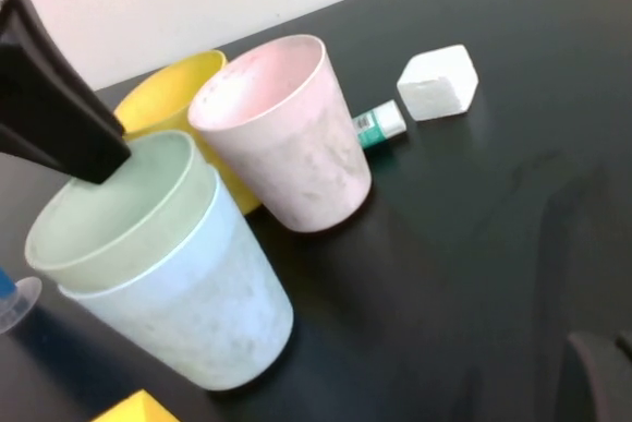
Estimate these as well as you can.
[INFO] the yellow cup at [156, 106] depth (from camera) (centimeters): 42.8
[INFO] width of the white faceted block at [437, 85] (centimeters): 5.0
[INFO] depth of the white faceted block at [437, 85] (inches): 15.9
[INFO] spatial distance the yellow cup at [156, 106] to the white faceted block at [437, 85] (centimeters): 18.1
